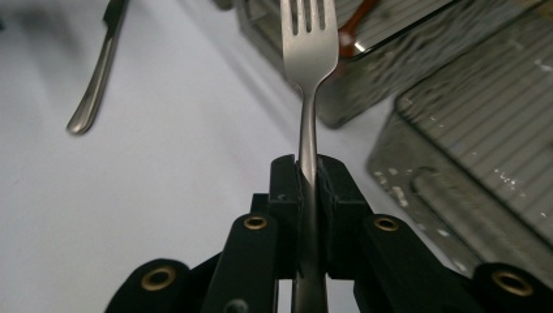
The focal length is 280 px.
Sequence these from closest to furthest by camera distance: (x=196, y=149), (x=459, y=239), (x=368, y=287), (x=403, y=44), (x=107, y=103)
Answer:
(x=368, y=287), (x=459, y=239), (x=403, y=44), (x=196, y=149), (x=107, y=103)

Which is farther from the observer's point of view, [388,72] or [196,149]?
[196,149]

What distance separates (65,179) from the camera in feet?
0.730

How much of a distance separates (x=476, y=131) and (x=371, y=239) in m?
0.207

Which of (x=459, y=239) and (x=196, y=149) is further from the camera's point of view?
(x=196, y=149)

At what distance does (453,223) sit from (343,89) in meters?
0.100

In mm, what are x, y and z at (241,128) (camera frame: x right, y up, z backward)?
(-28, 23, -232)

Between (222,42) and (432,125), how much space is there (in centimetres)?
20.4

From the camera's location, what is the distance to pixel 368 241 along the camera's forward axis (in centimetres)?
6.4

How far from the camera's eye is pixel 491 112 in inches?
8.81

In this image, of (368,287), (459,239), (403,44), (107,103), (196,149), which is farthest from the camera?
(107,103)

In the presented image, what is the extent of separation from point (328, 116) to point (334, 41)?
0.092 m

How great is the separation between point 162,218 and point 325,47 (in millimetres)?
159

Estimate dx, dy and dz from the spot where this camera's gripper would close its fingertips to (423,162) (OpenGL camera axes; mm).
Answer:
(68, 3, -36)

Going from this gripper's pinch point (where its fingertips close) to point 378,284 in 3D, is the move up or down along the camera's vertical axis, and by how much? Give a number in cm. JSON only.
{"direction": "down", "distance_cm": 1.9}

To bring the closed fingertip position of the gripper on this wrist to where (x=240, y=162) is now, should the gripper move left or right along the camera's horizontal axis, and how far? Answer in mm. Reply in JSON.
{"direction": "left", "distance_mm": 36}

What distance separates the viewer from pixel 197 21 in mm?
293

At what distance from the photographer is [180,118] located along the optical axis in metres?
0.240

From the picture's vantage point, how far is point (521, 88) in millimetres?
232

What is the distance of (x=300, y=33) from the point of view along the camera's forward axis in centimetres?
13.4

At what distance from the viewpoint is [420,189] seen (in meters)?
0.163

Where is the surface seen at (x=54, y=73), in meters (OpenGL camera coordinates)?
(-0.216, 0.081, -0.274)

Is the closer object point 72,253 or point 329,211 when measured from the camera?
point 329,211

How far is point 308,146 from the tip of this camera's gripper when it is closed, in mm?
13

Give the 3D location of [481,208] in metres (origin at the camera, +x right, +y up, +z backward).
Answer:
(0.097, -0.024, -0.133)

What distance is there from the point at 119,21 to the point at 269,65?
17.3cm

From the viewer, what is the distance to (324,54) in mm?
124
